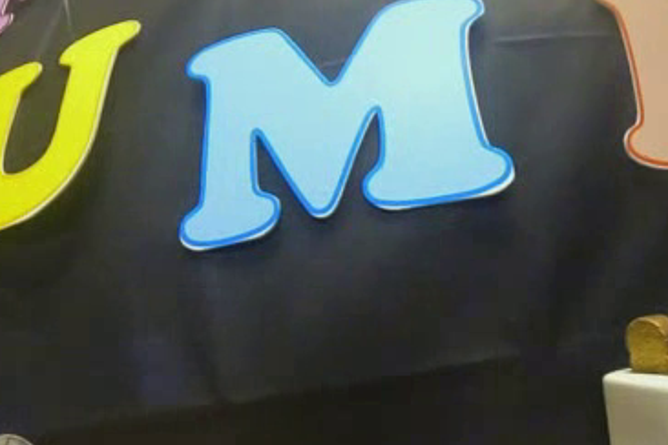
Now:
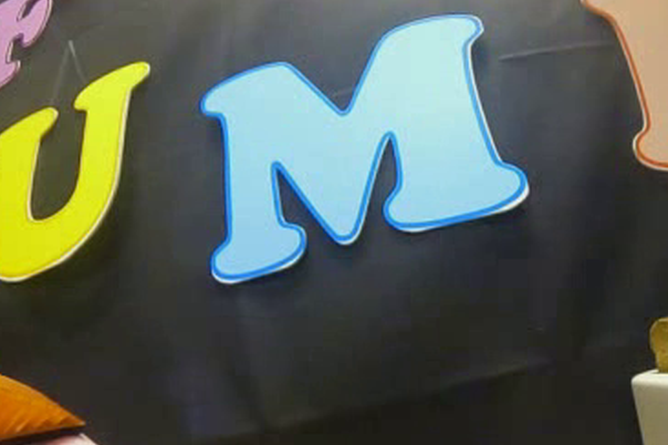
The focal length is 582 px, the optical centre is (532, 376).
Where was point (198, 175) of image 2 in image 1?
[176, 138]
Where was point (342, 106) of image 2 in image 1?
[331, 77]
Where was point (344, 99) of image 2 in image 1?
[333, 70]
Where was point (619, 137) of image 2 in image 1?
[611, 130]
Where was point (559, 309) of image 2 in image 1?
[533, 300]
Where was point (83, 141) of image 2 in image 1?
[63, 97]
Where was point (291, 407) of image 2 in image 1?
[249, 384]
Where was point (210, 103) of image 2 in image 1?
[197, 65]
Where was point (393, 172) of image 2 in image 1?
[376, 148]
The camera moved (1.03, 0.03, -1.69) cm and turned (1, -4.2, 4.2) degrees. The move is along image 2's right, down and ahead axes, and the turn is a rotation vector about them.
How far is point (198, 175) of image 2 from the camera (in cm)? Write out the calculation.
In image 1: (176, 138)
Lens distortion: too large to triangulate
Depth ~ 59.5 cm
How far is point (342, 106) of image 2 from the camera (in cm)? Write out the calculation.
In image 1: (331, 77)
Lens distortion: too large to triangulate
Depth ~ 60.5 cm
